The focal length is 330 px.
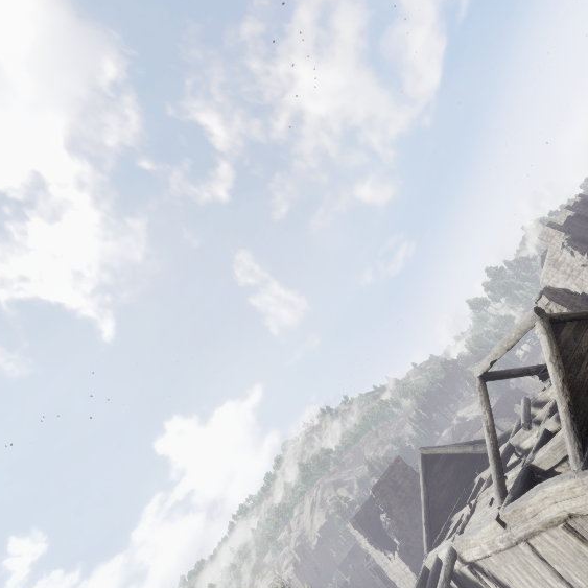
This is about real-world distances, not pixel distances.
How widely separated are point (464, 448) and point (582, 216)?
2424 cm

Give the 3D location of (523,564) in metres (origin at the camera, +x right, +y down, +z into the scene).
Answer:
(7.94, 9.21, 11.60)

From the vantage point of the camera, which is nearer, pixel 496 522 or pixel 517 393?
pixel 496 522

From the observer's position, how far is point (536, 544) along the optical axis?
10665 mm

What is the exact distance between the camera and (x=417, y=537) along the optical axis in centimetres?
2637

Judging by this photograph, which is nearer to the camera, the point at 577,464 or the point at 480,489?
the point at 577,464

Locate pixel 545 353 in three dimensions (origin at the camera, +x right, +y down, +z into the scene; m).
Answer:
(8.31, 1.91, 10.73)

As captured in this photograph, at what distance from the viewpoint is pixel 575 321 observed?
1169 cm

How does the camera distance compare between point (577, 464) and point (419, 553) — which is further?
point (419, 553)

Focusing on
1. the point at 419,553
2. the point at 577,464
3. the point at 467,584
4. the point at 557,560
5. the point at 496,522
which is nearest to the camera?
the point at 577,464

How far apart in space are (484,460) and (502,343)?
12.9 m

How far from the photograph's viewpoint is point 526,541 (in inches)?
431

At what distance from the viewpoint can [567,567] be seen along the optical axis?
9.98m

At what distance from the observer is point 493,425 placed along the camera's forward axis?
44.9ft

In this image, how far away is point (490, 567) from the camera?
13304mm

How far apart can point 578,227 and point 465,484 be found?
77.7 ft

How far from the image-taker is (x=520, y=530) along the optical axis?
35.4 feet

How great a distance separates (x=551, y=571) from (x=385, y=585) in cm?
3913

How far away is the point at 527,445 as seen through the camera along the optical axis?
17.1m

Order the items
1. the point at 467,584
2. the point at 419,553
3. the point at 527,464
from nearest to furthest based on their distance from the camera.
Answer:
the point at 527,464
the point at 467,584
the point at 419,553

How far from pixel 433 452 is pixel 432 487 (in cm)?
191

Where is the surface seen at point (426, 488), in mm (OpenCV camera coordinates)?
(8144, 11643, 20462)

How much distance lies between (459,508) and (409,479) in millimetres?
9973
